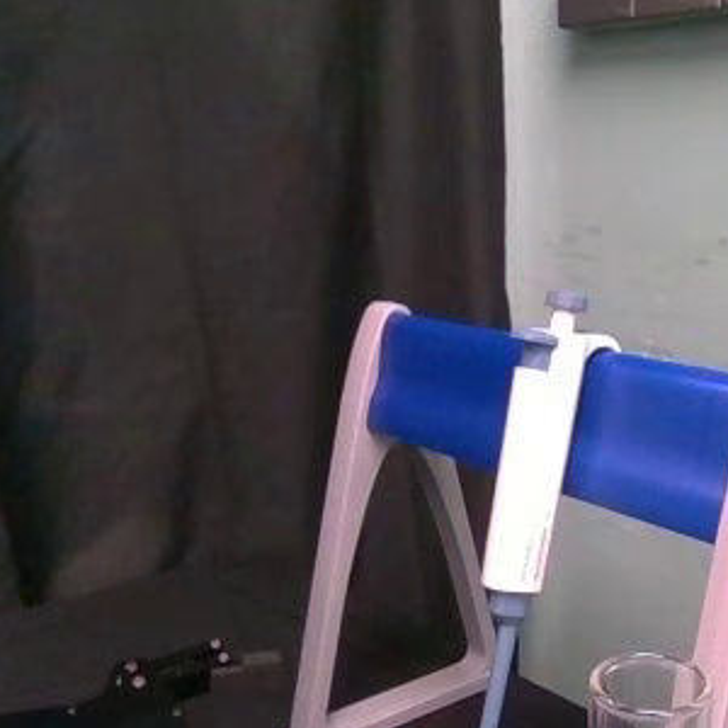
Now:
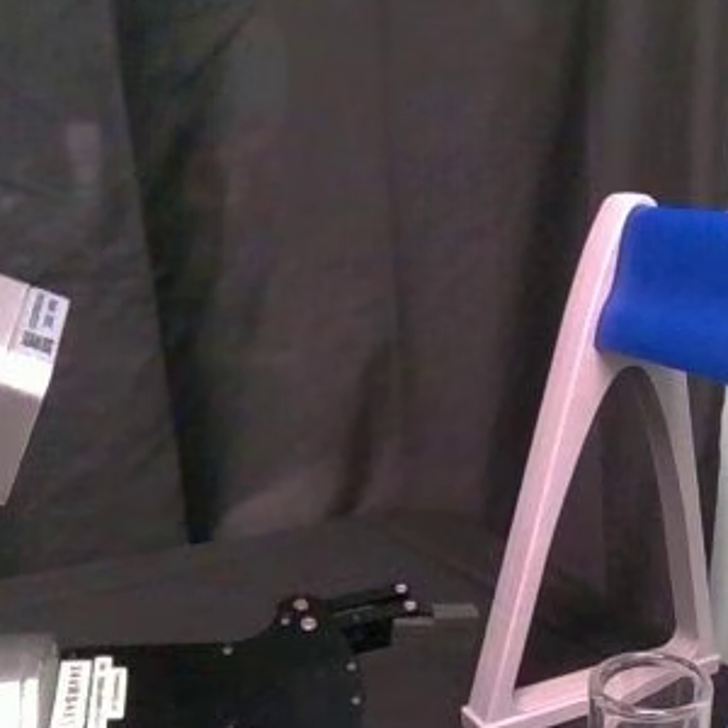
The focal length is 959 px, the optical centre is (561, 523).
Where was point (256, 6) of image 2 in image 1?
[49, 116]
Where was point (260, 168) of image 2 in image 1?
[66, 260]
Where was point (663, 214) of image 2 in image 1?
[413, 322]
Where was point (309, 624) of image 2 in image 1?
[139, 682]
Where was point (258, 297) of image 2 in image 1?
[73, 376]
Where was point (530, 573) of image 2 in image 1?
[332, 615]
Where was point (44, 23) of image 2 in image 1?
out of view
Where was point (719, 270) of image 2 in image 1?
[455, 371]
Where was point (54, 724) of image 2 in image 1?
out of view
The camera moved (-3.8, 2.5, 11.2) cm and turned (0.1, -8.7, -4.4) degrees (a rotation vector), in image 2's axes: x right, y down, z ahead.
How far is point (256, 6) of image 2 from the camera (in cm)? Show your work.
In image 1: (49, 116)
Lens distortion: too large to triangulate
Depth ~ 64.7 cm
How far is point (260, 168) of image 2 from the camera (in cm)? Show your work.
In image 1: (66, 260)
Lens distortion: small
Without the rotation = (66, 260) rotated by (-0.1, 8.7, 4.4) degrees = (258, 248)
Shift in y = 248 - 168 = 80 px
Pixels from centre = 248 - 523 = -275 px
Depth = (focal length * move down - pixels from centre * move ahead) / shift = (959 * 2.5 - (-275) * 11.2) / 80 = (2397.5 - (-3080)) / 80 = 5477.5 / 80 = 68.5 cm
